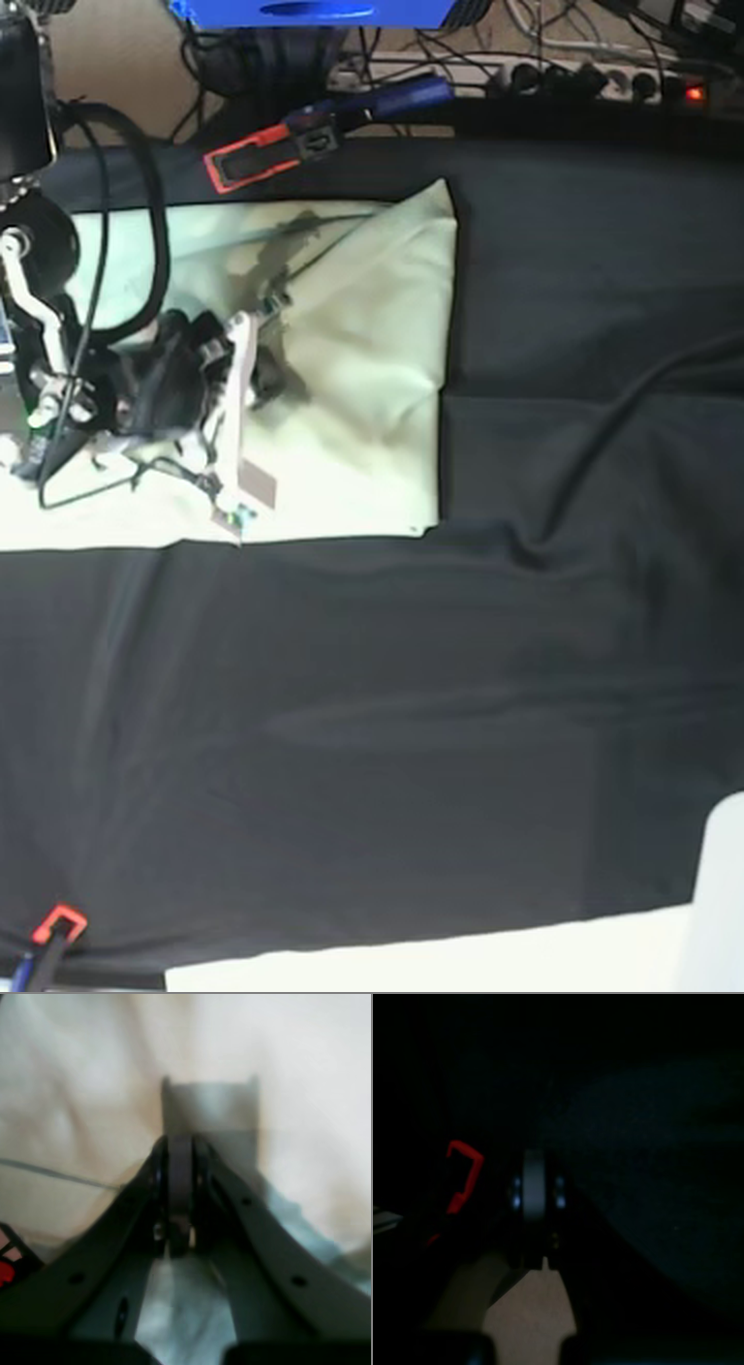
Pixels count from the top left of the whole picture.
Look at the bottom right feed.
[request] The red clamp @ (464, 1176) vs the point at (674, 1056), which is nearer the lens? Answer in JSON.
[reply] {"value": "point at (674, 1056)"}
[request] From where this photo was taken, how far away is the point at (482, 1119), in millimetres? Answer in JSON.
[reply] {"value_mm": 188}
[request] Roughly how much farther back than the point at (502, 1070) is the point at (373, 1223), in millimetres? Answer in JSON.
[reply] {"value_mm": 235}
